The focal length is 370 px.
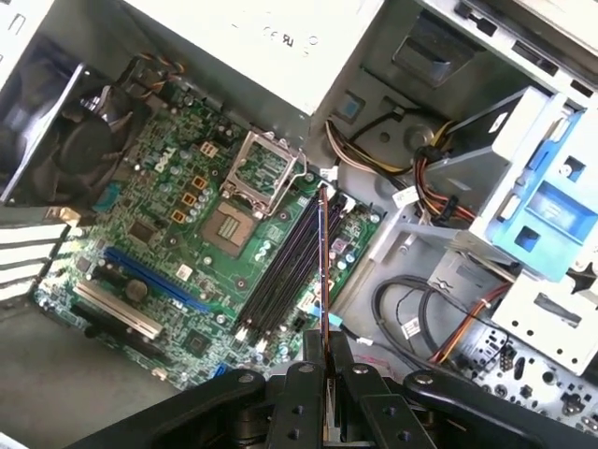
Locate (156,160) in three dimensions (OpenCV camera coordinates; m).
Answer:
(-0.133, -0.063, 0.342)

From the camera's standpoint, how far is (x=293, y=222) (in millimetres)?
346

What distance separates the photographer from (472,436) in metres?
0.092

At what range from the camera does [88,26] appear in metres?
0.219

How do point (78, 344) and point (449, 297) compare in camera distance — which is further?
point (78, 344)

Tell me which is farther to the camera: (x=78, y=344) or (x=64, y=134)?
(x=78, y=344)

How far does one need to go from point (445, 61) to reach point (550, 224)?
103mm

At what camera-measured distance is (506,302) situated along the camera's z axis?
20.3 centimetres

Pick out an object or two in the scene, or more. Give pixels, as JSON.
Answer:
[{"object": "ram", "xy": [325, 272]}]

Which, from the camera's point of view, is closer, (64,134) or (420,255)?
(64,134)

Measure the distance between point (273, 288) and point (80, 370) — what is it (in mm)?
176

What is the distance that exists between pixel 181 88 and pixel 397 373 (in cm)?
34.1

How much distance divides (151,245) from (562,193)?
318mm

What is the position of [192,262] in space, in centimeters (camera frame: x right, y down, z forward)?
(-10.0, 3.2, 34.7)

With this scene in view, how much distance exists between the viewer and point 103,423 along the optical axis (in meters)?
0.274

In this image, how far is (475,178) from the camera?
0.840ft

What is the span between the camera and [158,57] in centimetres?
27.4

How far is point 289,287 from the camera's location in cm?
34.3
